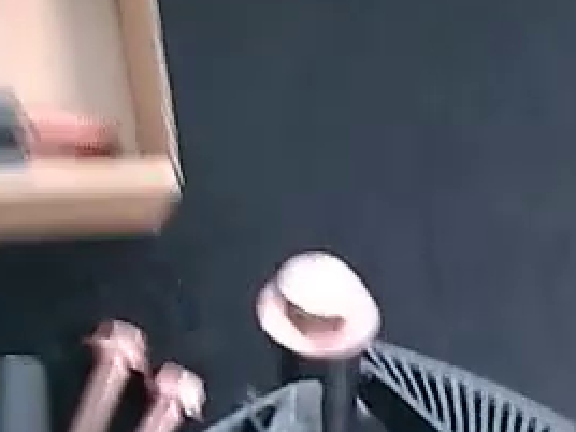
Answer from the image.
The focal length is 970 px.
**Question:** Find out if the spot at pixel x=33, y=424 is farther than 14 cm from the camera
Reply YES or NO.
**Answer:** YES

**Question:** Distance of the spot at pixel x=329, y=297 from the lens (cm)?
**Answer:** approx. 19.4 cm

**Question:** I want to know how far the spare sleeve at x=20, y=422 is from the camera. (in cm)
**Answer:** approx. 30.2 cm

**Question:** distance from camera to the spot at pixel x=536, y=84 (cm)?
**Answer:** approx. 40.9 cm

**Question:** How much distance lies between the spot at pixel x=536, y=84 and the spare sleeve at x=20, y=422, point to point (cm)?
**Answer:** approx. 24.5 cm

**Question:** Work out how far the spot at pixel x=422, y=99 is from the spot at pixel x=329, y=297. (in cm)
**Answer:** approx. 21.2 cm

